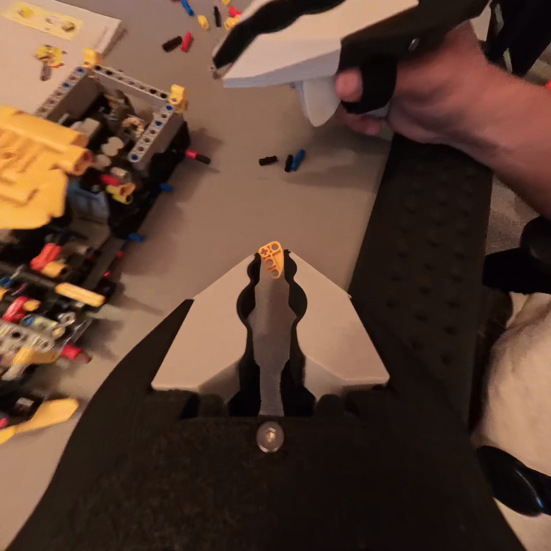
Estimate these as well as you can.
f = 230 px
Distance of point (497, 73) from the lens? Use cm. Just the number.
16.4
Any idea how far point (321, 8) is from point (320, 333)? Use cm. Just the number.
18.3
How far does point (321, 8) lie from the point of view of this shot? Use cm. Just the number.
13.4
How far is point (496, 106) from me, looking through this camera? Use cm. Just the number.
17.2
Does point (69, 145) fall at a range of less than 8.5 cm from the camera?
no
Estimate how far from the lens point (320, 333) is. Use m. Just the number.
0.080
